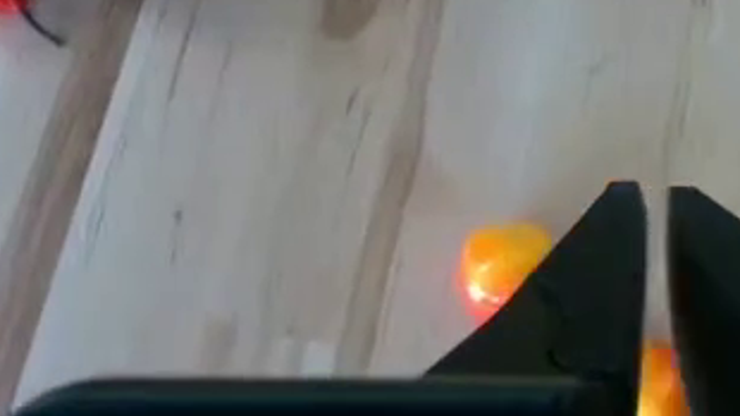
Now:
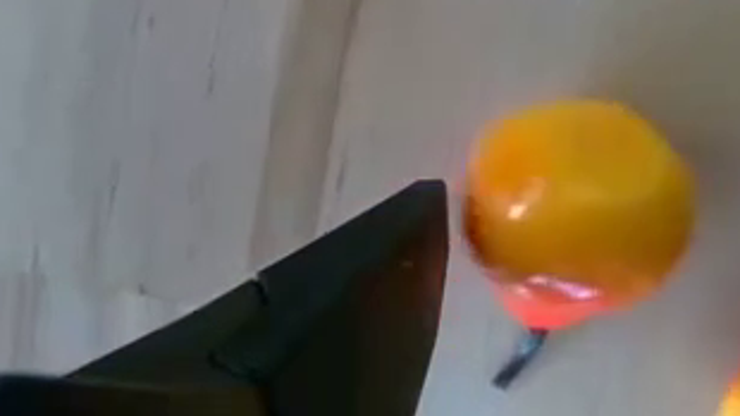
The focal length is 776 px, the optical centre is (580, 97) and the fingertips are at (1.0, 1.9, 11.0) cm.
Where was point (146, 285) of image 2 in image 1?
[292, 329]
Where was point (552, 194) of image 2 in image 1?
[501, 261]
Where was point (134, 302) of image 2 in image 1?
[284, 338]
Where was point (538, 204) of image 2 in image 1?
[494, 265]
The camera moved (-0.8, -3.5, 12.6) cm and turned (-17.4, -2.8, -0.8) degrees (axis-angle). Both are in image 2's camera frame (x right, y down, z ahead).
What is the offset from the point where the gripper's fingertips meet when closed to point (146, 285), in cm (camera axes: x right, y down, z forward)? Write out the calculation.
In image 1: (292, 329)
Lens distortion: small
Corrected for the turn = (292, 329) rotated by (17.4, 2.8, 0.8) degrees = (344, 82)
Disparity in y = 82 - 285 = -203 px
Pixels from centre = 82 - 97 = -15 px
Depth = (focal length * move down - pixels from centre * move ahead) / disparity = (776 * (-3.5) - (-15) * 12.6) / (-203) = (-2716 - (-189)) / (-203) = -2527 / (-203) = 12.4 cm
Right of the camera = (x - centre x) * depth / focal length = (146 - 580) * 12.4 / 776 = -6.9 cm
Down from the camera = (y - centre y) * depth / focal length = (285 - 97) * 12.4 / 776 = 3.0 cm
Offset = (right, down, depth) - fingertips = (-6.9, 3.0, 12.4) - (1.0, 1.9, 11.0) = (-7.9, 1.1, 1.4) cm
If I closed now, would that point be between the fingertips? no
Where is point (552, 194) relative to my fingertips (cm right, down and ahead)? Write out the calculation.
In image 1: (501, 261)
Lens distortion: small
Corrected for the turn = (501, 261) rotated by (17.4, 2.8, 0.8) degrees = (540, 22)
Disparity in y = 22 - 194 = -172 px
Pixels from centre = 22 - 97 = -75 px
Depth = (focal length * move down - pixels from centre * move ahead) / disparity = (776 * (-3.5) - (-75) * 12.6) / (-172) = (-2716 - (-945)) / (-172) = -1771 / (-172) = 10.3 cm
Right of the camera = (x - centre x) * depth / focal length = (552 - 580) * 10.3 / 776 = -0.4 cm
Down from the camera = (y - centre y) * depth / focal length = (194 - 97) * 10.3 / 776 = 1.3 cm
Offset = (right, down, depth) - fingertips = (-0.4, 1.3, 10.3) - (1.0, 1.9, 11.0) = (-1.4, -0.6, -0.7) cm
If I closed now, would that point be between the fingertips? yes
